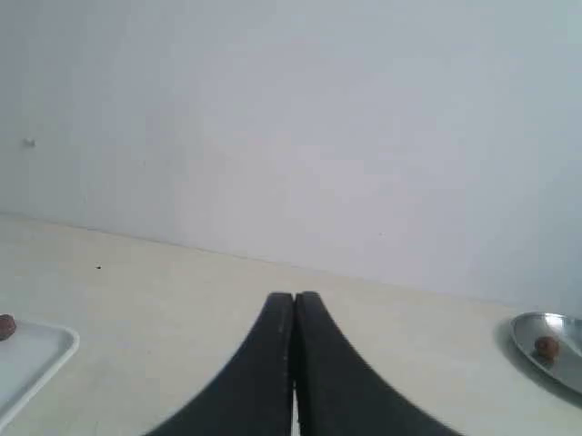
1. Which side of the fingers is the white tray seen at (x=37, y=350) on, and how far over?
Left 235 millimeters.
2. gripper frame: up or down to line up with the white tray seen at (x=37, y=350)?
Down.
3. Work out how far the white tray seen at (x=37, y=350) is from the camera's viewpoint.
425 millimeters.
